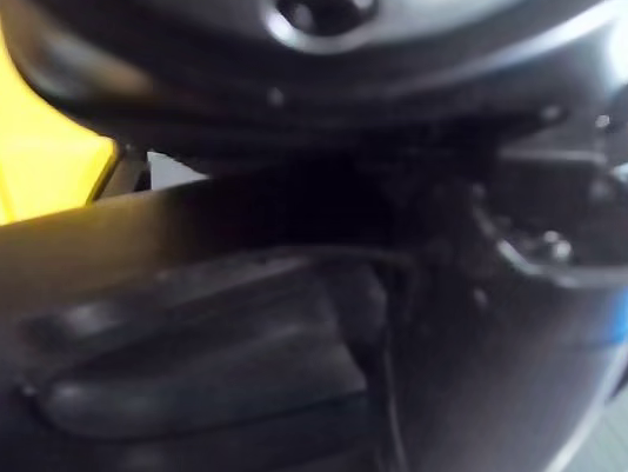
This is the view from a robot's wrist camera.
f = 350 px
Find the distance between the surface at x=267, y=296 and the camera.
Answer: Around 62 mm.
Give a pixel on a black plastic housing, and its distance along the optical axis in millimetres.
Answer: x=164, y=75, 50 mm
